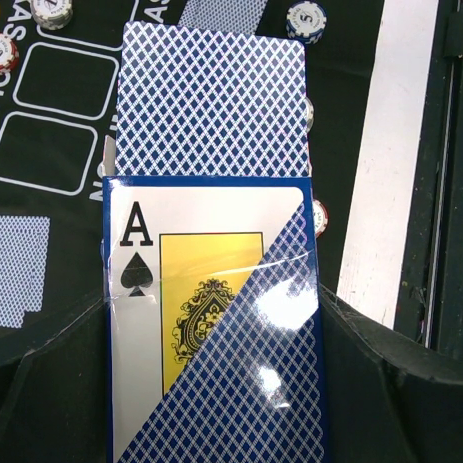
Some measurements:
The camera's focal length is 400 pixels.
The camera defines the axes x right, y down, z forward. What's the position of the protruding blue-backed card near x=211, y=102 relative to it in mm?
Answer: (-7, -46, 128)
